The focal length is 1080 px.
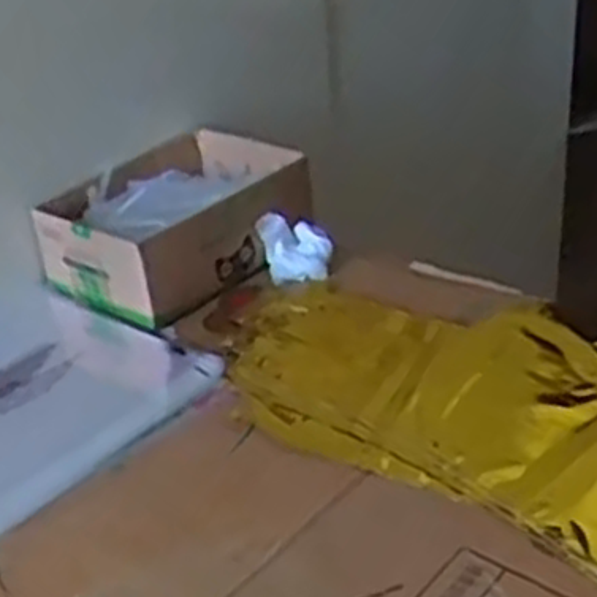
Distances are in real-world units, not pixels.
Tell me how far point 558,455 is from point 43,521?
31.8 centimetres

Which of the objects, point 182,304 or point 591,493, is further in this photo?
point 182,304

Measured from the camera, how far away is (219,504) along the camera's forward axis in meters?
0.607

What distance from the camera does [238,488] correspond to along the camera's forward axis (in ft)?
2.027

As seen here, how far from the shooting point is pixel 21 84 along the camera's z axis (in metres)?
1.147

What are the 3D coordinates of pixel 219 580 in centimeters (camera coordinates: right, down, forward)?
(-4.2, 14.9, 55.7)

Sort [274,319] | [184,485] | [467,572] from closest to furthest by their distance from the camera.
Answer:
[467,572]
[184,485]
[274,319]

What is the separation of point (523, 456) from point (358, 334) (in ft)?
0.498

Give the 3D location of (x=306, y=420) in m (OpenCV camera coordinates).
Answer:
(0.005, 0.077, 0.676)

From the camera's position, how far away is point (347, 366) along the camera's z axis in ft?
2.419

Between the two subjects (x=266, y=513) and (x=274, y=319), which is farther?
(x=274, y=319)

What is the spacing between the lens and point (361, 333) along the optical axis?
779 mm

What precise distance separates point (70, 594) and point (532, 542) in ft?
0.813

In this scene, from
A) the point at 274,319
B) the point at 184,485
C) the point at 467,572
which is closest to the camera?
the point at 467,572

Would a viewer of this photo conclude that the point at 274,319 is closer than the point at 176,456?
No

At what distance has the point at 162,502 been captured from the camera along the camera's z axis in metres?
0.617

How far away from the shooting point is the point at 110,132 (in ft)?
3.850

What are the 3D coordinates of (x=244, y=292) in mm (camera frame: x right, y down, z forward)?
(-42, -5, 833)

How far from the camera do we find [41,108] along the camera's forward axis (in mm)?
1161

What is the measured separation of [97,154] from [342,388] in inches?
23.27

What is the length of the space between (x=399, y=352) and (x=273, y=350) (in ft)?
0.291

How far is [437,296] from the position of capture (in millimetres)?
825

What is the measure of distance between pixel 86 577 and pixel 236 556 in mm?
82
